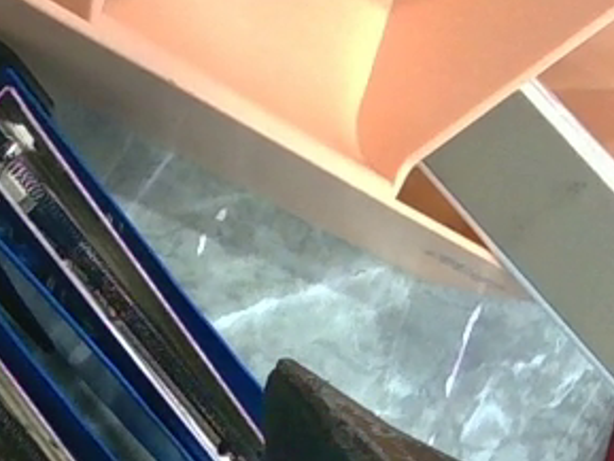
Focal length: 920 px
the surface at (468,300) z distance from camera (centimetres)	29
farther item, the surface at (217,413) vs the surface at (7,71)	surface at (217,413)
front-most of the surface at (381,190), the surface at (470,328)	surface at (381,190)
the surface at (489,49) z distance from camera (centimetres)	19
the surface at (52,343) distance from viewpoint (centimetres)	18
